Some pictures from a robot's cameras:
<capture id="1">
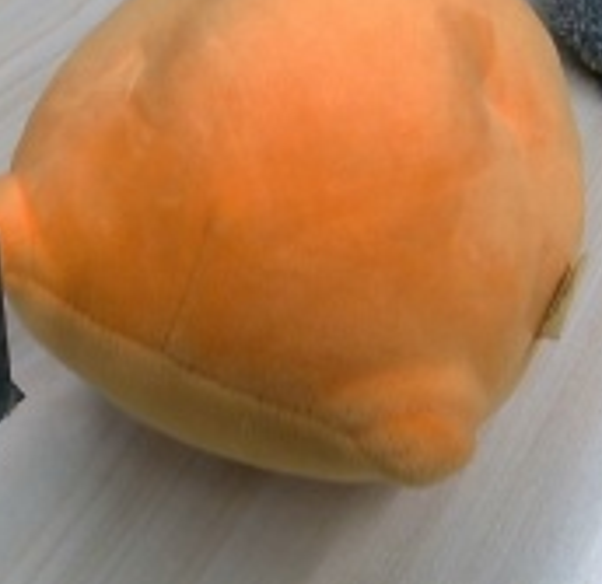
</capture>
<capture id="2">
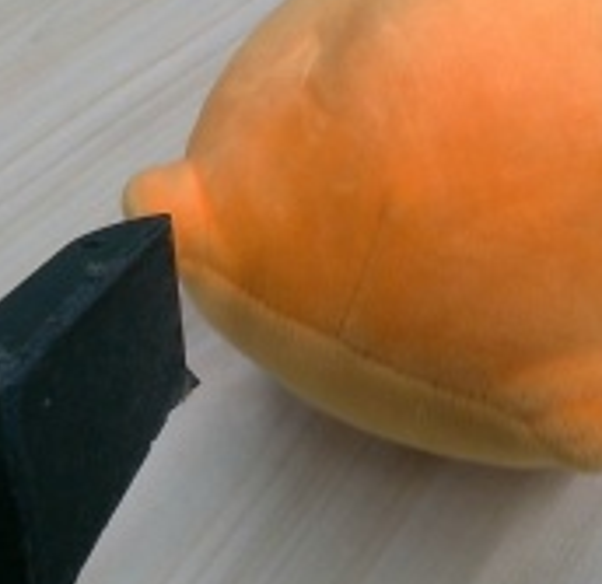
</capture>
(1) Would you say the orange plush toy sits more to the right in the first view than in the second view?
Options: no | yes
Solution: no
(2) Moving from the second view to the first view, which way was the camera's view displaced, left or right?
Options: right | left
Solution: right
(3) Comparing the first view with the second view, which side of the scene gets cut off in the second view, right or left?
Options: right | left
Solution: right
